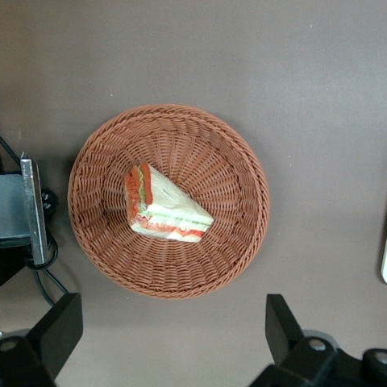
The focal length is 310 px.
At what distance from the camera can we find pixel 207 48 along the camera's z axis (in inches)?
17.53

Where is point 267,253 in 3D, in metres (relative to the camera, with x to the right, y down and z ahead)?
(0.126, 0.101, 0.522)

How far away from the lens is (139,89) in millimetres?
466

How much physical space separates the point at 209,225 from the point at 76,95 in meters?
0.281

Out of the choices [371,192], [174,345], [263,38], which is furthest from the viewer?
[174,345]

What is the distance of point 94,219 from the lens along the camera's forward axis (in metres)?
0.493

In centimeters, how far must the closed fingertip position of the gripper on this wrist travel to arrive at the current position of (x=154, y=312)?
43.8

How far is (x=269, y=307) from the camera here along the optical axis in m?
0.134

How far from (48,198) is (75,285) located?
170 mm

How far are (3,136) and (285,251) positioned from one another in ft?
1.610

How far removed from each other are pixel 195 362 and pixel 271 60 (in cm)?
54.3

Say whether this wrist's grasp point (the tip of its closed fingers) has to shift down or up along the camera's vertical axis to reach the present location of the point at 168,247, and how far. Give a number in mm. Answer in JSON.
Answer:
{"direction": "down", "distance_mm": 34}

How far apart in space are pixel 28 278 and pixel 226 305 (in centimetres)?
35.7

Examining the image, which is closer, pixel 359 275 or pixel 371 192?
pixel 371 192

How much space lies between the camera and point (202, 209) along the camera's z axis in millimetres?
470

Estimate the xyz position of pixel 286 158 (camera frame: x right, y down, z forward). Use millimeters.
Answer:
(144, -54, 479)

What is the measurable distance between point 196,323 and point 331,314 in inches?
9.55

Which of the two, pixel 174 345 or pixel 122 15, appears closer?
pixel 122 15

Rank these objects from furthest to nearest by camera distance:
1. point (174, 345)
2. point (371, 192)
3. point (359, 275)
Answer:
point (174, 345) > point (359, 275) > point (371, 192)

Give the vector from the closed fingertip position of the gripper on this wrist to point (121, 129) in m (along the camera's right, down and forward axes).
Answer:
(-0.091, -0.143, 0.273)

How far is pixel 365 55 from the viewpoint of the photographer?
0.435 meters

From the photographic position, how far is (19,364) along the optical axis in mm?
94

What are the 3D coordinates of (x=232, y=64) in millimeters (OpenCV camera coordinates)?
(55, -186, 449)

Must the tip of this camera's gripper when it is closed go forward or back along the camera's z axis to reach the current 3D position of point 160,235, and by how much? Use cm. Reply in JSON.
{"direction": "forward", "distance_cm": 24.9}

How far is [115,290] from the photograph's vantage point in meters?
0.557

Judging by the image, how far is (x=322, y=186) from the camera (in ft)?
1.600

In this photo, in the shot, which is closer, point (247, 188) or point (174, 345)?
point (247, 188)
